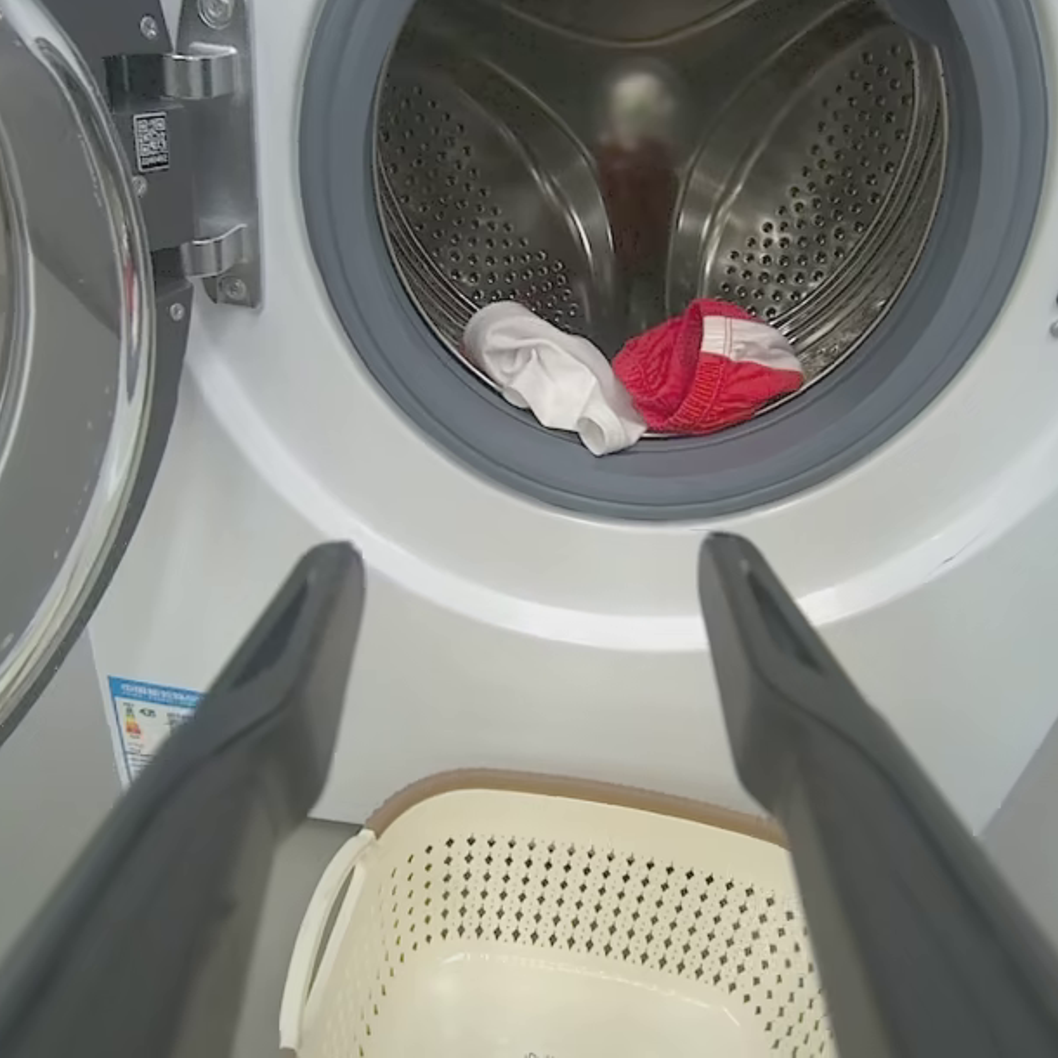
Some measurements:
The white garment seen at (545, 366) measures 5.1 cm across.
From one end to the other, the white garment seen at (545, 366) is roughly 11.4 cm.
The direct distance between the white garment seen at (545, 366) and the red garment seen at (706, 366) works out to 10.2 cm.
The camera is separated from the red garment seen at (706, 366) by 49.7 cm.
